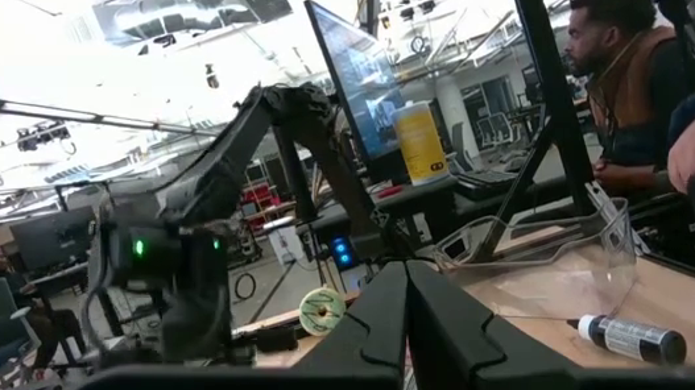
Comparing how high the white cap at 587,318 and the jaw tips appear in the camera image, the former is lower.
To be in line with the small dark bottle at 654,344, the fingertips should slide 25cm to the right.
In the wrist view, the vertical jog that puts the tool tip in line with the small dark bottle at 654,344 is 20cm down.
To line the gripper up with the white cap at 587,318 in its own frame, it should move 23cm to the right and 22cm down.
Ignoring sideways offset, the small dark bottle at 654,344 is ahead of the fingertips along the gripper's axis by 22cm.
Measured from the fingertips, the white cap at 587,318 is 44cm away.
